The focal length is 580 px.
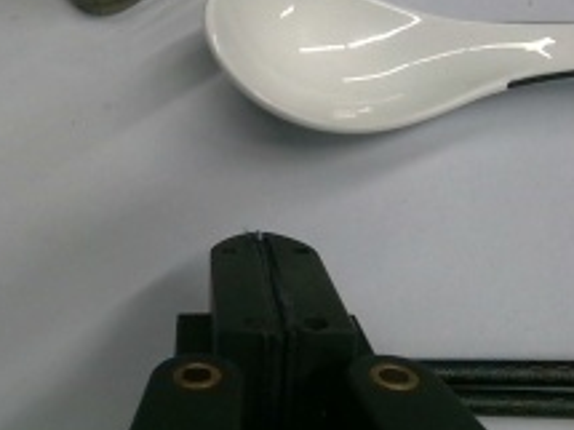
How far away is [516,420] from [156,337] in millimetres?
66

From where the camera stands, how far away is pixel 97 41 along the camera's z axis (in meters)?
0.142

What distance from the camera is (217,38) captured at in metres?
0.117

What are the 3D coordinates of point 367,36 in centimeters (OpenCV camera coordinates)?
(1.8, -4.1, 14.0)

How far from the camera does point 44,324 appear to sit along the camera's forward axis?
108 mm

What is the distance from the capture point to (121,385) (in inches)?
4.11

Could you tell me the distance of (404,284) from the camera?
0.122 m

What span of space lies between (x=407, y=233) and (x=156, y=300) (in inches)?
2.16

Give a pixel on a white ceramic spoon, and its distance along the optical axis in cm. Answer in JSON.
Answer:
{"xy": [391, 52], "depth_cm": 14.0}

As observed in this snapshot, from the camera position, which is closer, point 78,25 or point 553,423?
point 553,423

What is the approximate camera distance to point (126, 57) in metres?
0.141

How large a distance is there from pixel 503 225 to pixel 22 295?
4.03 inches

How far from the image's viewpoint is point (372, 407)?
6.5 cm

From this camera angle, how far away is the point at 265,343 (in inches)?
2.92

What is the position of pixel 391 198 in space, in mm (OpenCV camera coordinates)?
(22, -3, 131)

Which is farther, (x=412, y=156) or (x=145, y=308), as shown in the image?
(x=412, y=156)

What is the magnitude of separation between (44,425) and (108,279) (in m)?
0.031

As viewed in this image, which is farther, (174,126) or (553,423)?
(174,126)
